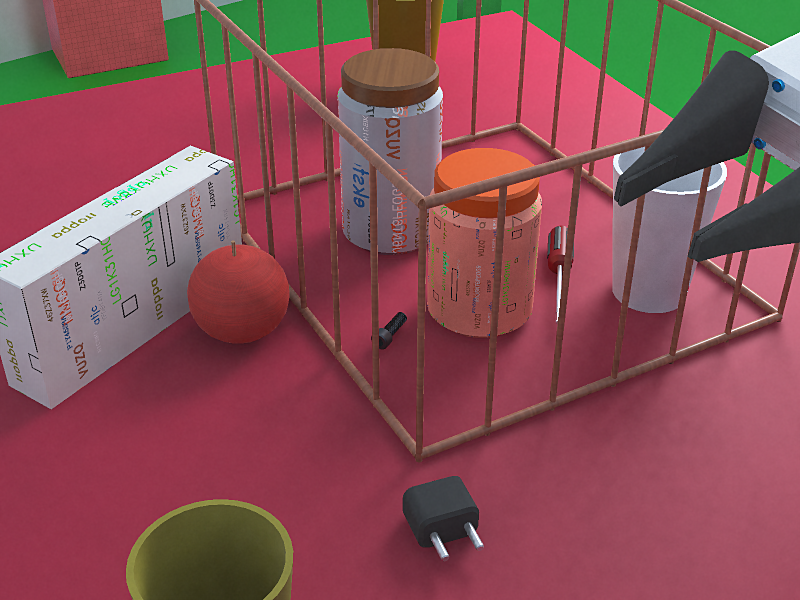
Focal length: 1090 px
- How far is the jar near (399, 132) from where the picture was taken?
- 72.4 cm.
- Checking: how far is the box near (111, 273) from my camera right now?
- 65.6 cm.
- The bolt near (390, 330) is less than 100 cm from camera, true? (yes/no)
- Yes.
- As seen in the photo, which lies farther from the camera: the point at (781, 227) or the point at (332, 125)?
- The point at (332, 125).
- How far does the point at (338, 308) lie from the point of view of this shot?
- 66.8 cm.
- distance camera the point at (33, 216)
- 83.1 cm.
